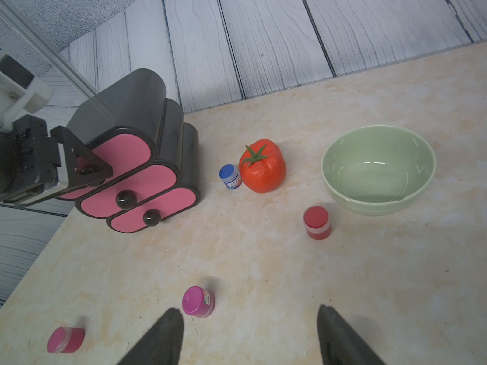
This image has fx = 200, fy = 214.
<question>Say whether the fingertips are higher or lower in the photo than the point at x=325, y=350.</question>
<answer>higher</answer>
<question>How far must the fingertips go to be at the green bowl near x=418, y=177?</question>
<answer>23.6 cm</answer>
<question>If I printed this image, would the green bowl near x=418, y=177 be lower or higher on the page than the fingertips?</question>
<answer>higher</answer>
